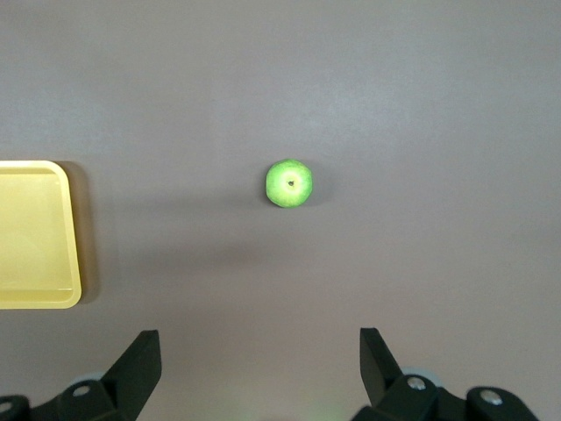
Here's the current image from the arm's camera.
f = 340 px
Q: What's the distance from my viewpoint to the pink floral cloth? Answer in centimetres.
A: I can't tell, because I don't see any pink floral cloth.
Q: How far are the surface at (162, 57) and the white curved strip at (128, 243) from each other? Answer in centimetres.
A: I can't tell, because I don't see any white curved strip.
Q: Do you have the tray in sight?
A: Yes
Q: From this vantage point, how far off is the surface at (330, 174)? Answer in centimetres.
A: From where the picture was taken, the surface at (330, 174) is about 58.4 cm away.
